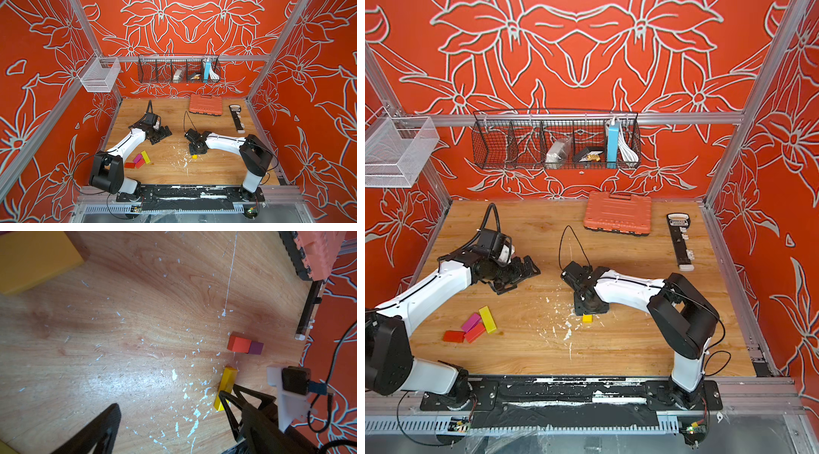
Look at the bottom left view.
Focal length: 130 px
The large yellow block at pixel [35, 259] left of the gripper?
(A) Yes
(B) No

(A)

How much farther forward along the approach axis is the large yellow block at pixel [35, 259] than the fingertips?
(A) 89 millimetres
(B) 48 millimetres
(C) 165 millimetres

(B)

